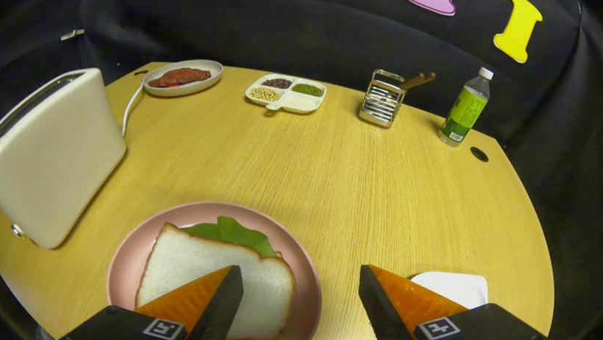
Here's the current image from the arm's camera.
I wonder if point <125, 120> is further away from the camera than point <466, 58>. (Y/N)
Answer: N
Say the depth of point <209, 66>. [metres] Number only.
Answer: 0.539
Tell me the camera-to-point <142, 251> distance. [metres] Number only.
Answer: 0.185
